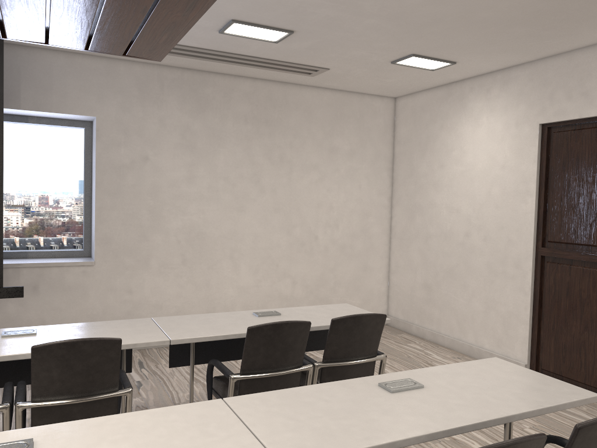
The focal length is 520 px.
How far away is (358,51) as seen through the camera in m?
4.64

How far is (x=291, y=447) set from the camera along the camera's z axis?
167cm

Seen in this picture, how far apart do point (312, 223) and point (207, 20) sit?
2868mm

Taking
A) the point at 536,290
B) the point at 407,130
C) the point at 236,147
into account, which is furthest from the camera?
the point at 407,130

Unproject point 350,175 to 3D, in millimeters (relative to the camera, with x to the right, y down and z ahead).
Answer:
(638, -597, 6390)

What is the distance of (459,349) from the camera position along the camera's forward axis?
556 cm

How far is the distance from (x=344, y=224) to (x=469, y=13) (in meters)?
3.20

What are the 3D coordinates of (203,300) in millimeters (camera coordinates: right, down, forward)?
(-1040, 827, 5639)

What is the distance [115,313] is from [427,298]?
3471mm

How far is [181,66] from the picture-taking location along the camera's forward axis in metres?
5.33

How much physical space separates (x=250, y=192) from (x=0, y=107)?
101 inches

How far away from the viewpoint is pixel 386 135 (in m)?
6.60

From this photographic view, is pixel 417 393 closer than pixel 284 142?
Yes

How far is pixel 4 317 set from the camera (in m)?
4.80

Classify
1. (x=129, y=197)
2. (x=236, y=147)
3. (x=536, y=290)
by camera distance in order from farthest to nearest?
(x=236, y=147) > (x=129, y=197) > (x=536, y=290)

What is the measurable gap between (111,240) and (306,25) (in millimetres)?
2839

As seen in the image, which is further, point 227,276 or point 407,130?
point 407,130

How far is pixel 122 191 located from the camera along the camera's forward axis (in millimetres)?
5205

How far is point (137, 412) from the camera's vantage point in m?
1.90

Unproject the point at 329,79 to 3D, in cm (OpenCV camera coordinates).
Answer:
(35, -160, 574)

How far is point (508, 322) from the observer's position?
501 centimetres

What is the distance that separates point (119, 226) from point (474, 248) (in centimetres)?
366

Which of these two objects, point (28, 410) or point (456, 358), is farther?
point (456, 358)
